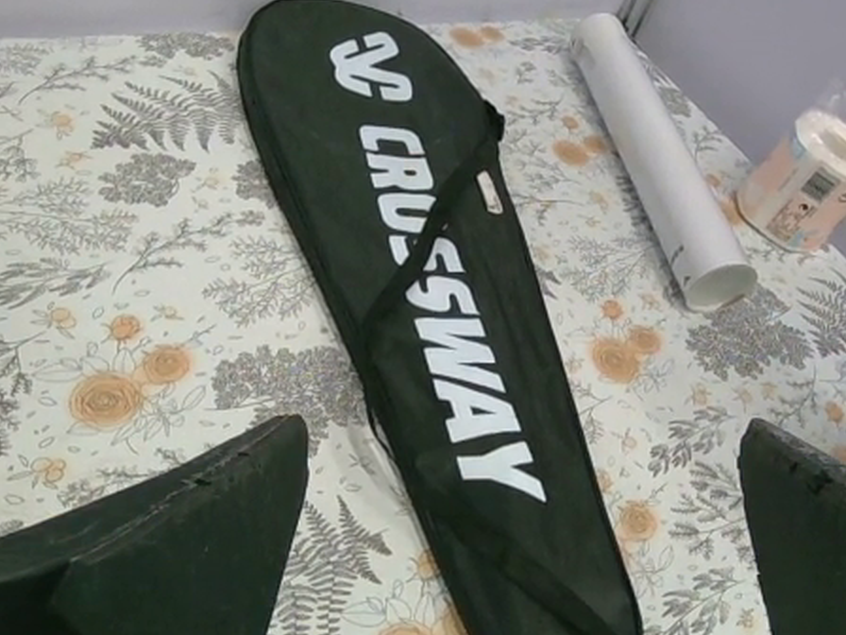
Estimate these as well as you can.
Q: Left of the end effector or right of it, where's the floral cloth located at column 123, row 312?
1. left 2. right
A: 1
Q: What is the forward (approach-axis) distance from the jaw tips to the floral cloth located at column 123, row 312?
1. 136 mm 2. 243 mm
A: 2
